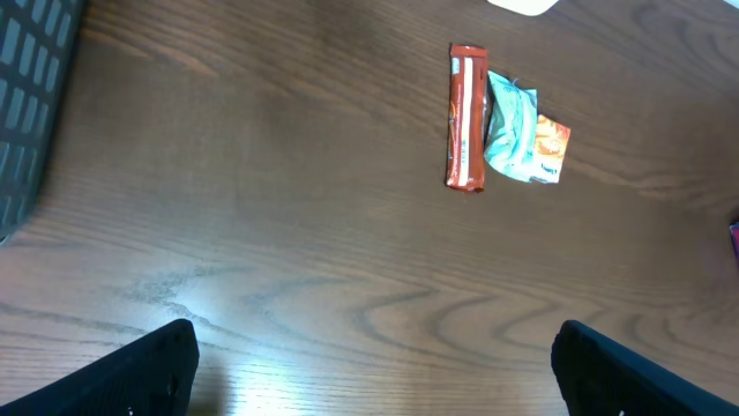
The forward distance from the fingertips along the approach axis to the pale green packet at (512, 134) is 0.370 m.
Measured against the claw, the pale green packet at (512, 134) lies right.
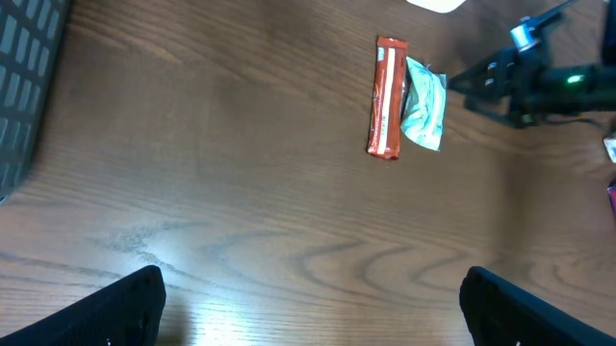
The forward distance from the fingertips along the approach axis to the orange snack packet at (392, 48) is 0.417 m.
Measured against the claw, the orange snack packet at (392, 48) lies right.
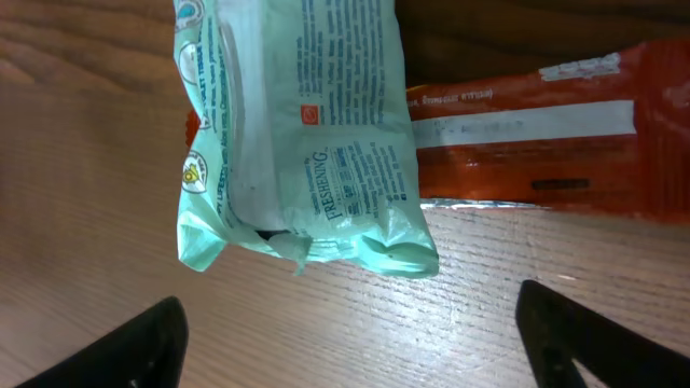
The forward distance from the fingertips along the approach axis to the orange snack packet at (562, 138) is 0.023 m.
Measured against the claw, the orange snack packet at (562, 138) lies right.
